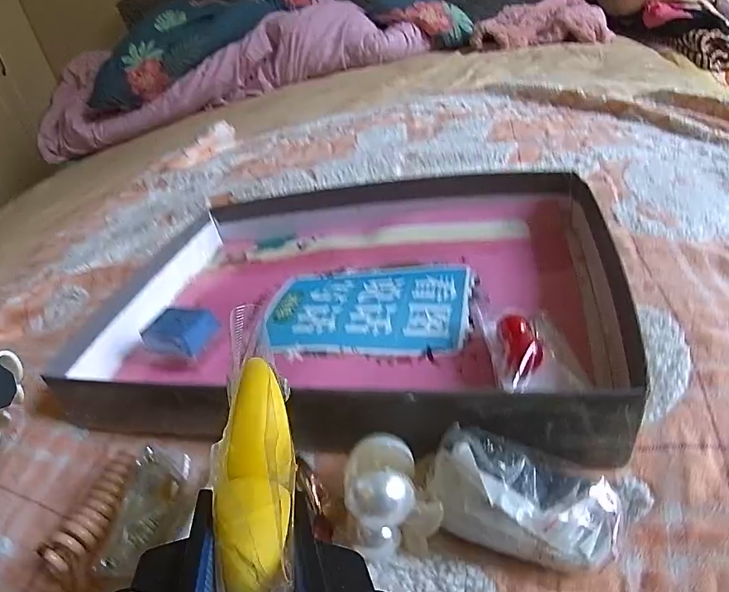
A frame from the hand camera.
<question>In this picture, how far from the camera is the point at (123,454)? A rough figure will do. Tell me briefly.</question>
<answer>The point at (123,454) is at a depth of 22 cm.</answer>
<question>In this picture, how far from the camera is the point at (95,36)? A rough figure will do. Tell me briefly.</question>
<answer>The point at (95,36) is at a depth of 224 cm.</answer>
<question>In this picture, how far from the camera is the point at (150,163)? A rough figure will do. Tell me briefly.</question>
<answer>The point at (150,163) is at a depth of 97 cm.</answer>
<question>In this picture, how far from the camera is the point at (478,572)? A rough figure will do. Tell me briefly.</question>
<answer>The point at (478,572) is at a depth of 16 cm.</answer>
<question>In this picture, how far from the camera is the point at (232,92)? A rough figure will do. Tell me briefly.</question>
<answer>The point at (232,92) is at a depth of 148 cm.</answer>
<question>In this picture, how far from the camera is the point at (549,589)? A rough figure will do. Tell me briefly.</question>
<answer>The point at (549,589) is at a depth of 15 cm.</answer>
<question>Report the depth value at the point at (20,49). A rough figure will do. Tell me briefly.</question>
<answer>The camera is separated from the point at (20,49) by 217 cm.</answer>
